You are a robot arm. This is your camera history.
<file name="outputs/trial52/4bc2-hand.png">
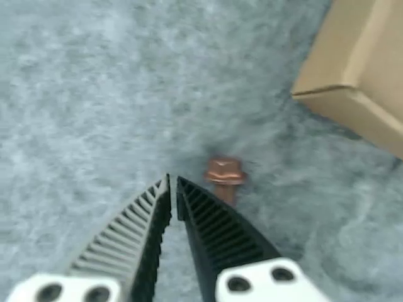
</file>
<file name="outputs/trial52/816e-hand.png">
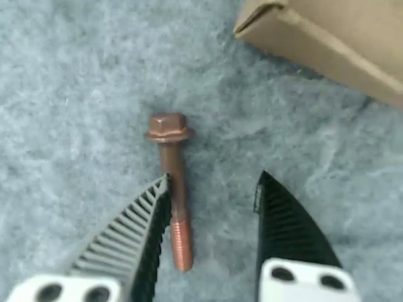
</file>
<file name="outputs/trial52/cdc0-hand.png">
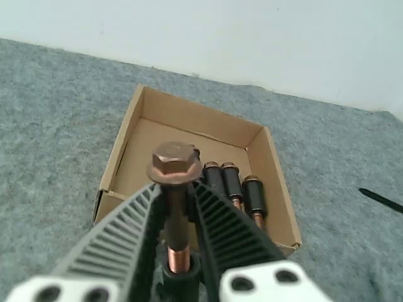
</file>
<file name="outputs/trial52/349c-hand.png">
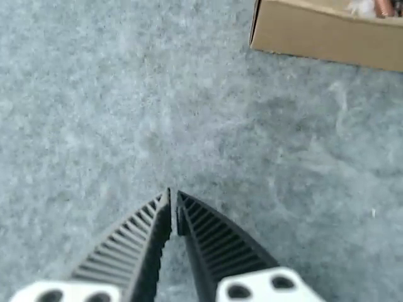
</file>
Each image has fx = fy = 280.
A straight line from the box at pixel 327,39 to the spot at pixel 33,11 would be 0.200 m long.
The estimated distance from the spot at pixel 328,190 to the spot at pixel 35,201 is 0.159 m.
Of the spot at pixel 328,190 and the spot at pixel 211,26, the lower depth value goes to the spot at pixel 328,190.
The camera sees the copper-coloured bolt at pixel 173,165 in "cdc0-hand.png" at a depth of 0.110 m.
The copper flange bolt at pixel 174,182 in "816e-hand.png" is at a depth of 0.120 m.
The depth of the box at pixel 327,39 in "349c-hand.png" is 0.160 m.
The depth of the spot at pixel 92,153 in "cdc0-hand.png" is 0.284 m.
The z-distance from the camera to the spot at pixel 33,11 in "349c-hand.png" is 0.204 m.
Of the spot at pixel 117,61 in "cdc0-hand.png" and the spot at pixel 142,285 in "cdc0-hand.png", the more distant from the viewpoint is the spot at pixel 117,61 in "cdc0-hand.png".
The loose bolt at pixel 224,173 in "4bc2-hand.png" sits 0.127 m from the camera.
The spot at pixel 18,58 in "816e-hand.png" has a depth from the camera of 0.111 m.
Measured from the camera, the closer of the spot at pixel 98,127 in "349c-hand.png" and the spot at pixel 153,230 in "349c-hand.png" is the spot at pixel 153,230 in "349c-hand.png".
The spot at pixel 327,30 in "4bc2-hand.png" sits 0.124 m from the camera.
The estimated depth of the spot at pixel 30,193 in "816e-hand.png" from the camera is 0.120 m.
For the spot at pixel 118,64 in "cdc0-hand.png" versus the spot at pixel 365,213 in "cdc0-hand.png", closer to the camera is the spot at pixel 365,213 in "cdc0-hand.png".
